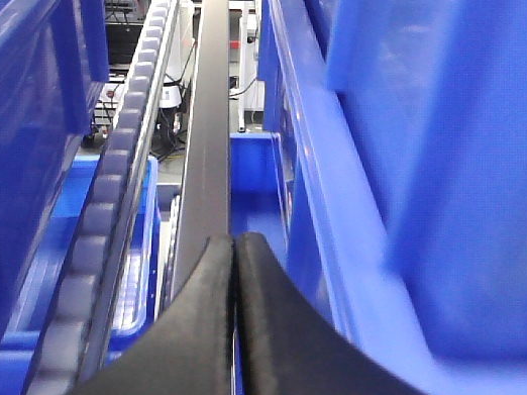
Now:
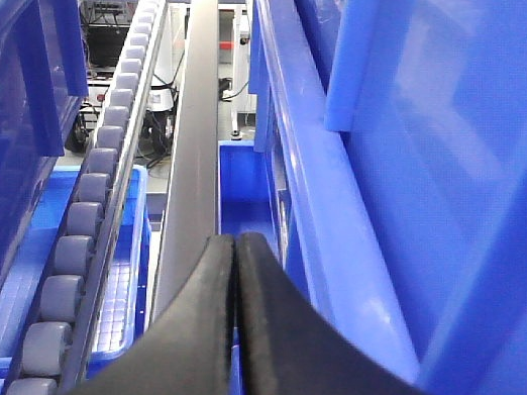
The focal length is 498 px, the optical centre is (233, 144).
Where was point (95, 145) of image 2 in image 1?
[116, 127]
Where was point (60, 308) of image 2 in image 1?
[89, 264]
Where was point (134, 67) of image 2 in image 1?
[150, 57]
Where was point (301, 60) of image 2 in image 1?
[306, 38]
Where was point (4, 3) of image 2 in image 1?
out of view
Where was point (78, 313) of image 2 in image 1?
[105, 270]
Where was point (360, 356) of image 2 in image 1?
on the gripper
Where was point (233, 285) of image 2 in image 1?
on the gripper
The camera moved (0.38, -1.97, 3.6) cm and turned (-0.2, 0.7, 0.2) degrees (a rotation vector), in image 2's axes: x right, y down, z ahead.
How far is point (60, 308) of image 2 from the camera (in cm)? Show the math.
Same point in image 1: (89, 264)
Lens distortion: small
Corrected for the turn = (89, 264) rotated by (0.2, -0.7, -0.2) degrees = (83, 263)
Disparity in y = 263 − 308 = -45 px
Pixels from centre = 263 − 144 = 119 px
Depth = (focal length × move down − pixels from centre × move ahead) ÷ disparity = (498 × (-1.97) − 119 × 3.6) ÷ (-45) = (-981.06 − 428.4) ÷ (-45) = -1409.46 ÷ (-45) = 31.3 cm
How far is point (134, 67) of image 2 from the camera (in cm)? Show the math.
Same point in image 1: (150, 57)
Lens distortion: small
Corrected for the turn = (150, 57) rotated by (0.2, -0.7, -0.2) degrees = (143, 55)
Disparity in y = 55 − 67 = -12 px
Pixels from centre = 55 − 144 = -89 px
Depth = (focal length × move down − pixels from centre × move ahead) ÷ disparity = (498 × (-1.97) − (-89) × 3.6) ÷ (-12) = (-981.06 − (-320.4)) ÷ (-12) = -660.66 ÷ (-12) = 55.1 cm
